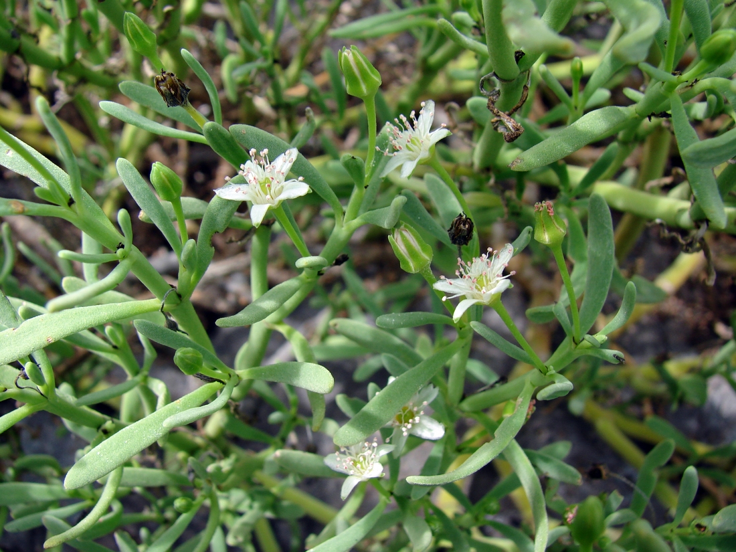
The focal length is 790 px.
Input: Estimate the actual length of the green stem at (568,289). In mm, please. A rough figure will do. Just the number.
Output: 12
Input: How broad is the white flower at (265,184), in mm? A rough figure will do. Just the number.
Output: 10
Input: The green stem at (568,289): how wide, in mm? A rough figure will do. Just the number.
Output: 1
